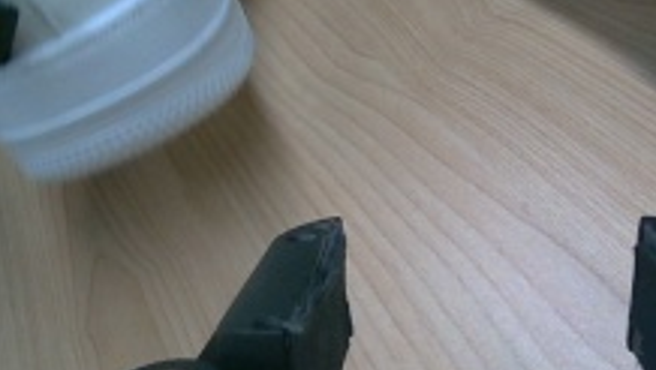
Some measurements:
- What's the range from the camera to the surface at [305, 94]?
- 27.3 cm
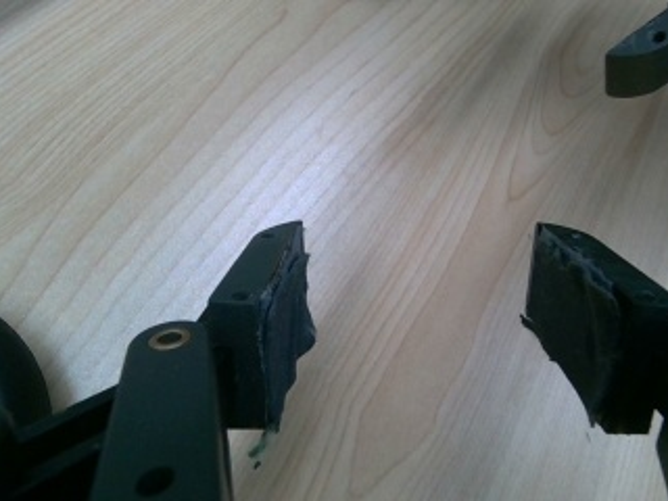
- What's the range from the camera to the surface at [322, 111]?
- 18.7 cm
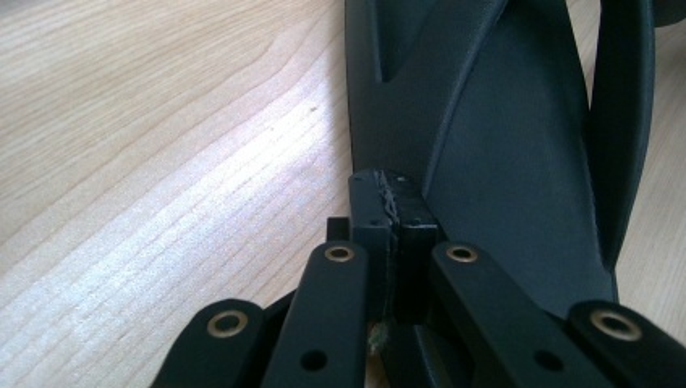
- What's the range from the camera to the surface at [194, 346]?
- 5.4 cm
